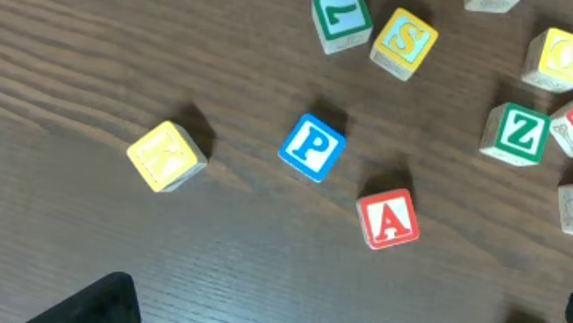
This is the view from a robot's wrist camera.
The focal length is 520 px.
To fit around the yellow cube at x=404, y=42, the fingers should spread 3.0 cm.
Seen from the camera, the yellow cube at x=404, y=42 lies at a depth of 31.4 cm.
